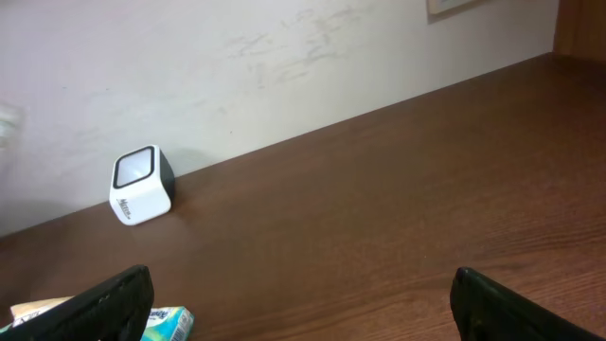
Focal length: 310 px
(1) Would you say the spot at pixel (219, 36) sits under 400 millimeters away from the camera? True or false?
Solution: false
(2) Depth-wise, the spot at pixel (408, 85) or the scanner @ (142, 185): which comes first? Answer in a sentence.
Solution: In the comparison between the spot at pixel (408, 85) and the scanner @ (142, 185), the closer to the camera is the scanner @ (142, 185).
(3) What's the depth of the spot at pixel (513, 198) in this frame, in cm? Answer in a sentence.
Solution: From the lens, the spot at pixel (513, 198) is about 32.1 centimeters away.
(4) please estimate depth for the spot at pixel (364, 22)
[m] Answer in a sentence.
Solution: In camera coordinates, the spot at pixel (364, 22) has a depth of 0.541 meters.
